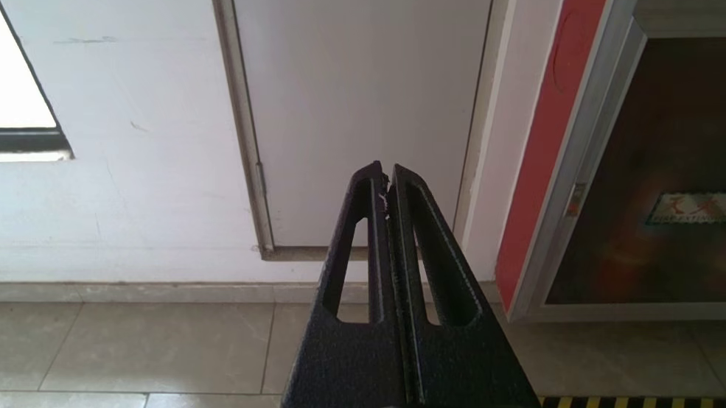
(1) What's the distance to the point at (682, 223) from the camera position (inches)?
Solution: 41.1
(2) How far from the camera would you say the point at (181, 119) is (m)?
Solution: 1.085
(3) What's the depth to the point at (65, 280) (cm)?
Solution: 147.2
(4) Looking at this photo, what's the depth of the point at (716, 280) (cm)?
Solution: 117.1
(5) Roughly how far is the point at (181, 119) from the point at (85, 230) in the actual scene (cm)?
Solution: 51.0
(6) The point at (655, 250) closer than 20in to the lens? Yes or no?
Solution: No.
